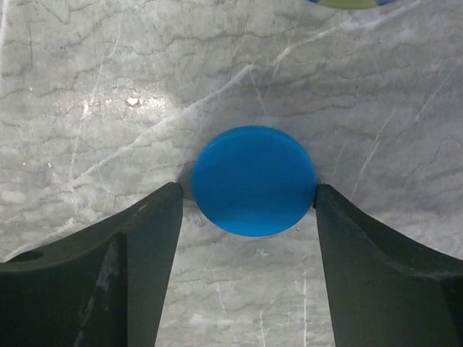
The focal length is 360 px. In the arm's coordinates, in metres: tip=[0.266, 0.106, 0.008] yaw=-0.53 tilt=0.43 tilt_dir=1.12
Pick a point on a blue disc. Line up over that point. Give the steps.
Blue disc: at (254, 180)
Where the gripper would land: (247, 190)
Offset right in the image ≈ 0.004 m
Offset up in the image ≈ 0.007 m
Image right, in the arm's axes = (cos(yaw), sin(yaw)) = (cos(-0.53), sin(-0.53)) = (0.863, -0.506)
Image up, in the arm's axes = (-sin(yaw), cos(yaw)) = (0.506, 0.863)
Move = offset right × image right + offset up × image up = 0.004 × (0.863, -0.506) + 0.007 × (0.506, 0.863) = (0.007, 0.004) m
Goal = tip + move = (0.266, 0.106) + (0.007, 0.004) = (0.273, 0.110) m
Distance to move = √(0.007² + 0.004²) = 0.008 m
Already lined up (within 0.02 m)? 0.008 < 0.02, so yes
